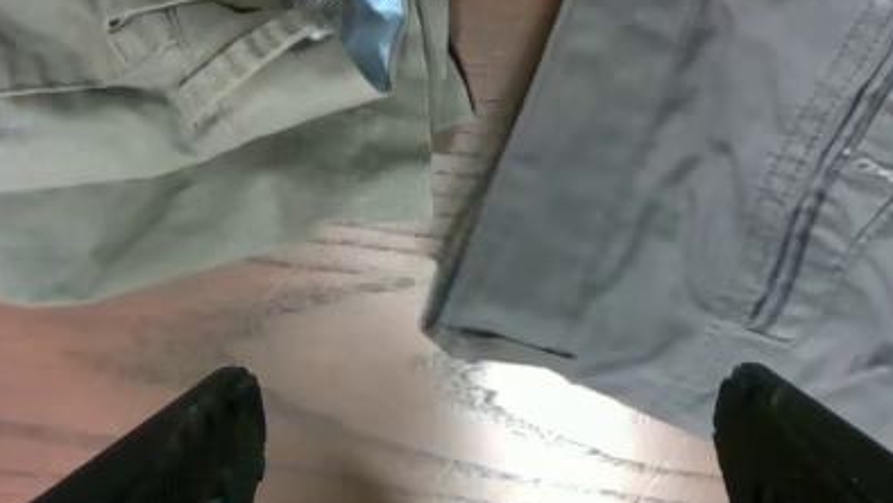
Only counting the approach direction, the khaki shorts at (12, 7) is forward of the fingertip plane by 12.5 cm.
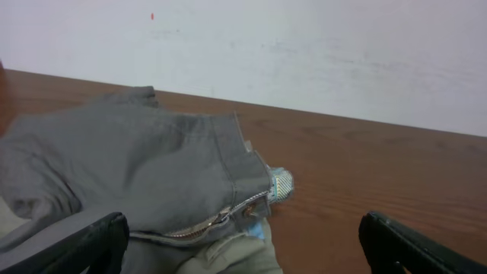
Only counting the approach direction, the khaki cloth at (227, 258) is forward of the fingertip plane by 7.6 cm.
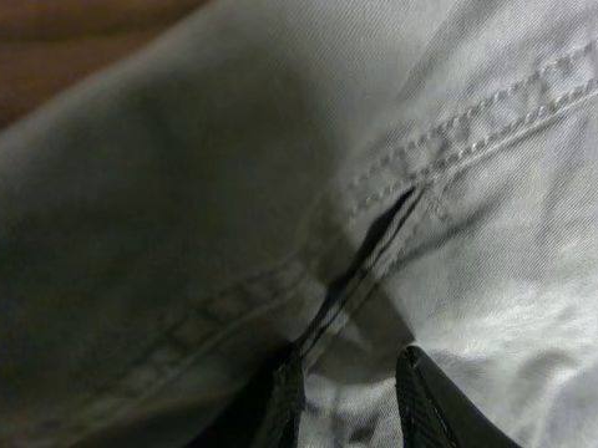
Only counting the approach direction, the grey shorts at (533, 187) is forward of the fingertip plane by 3.3 cm.
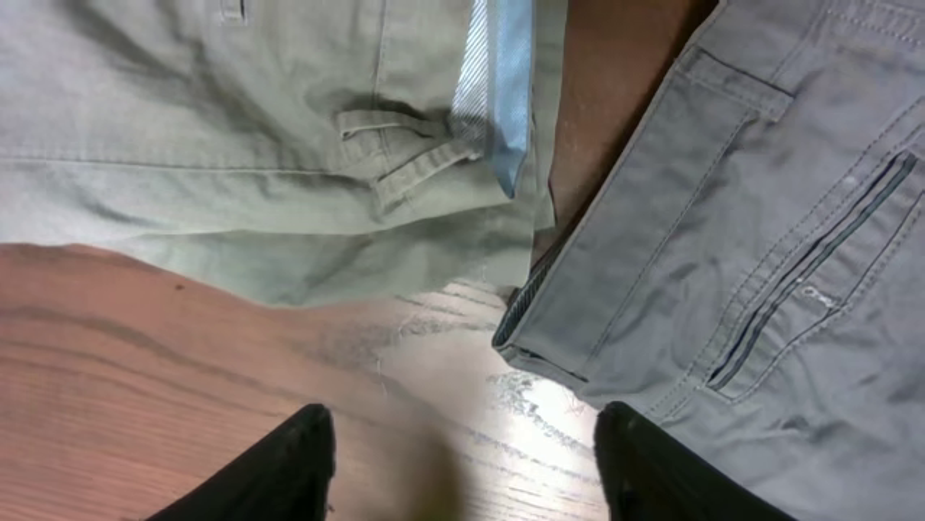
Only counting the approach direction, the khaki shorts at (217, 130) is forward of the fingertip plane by 13.0 cm.
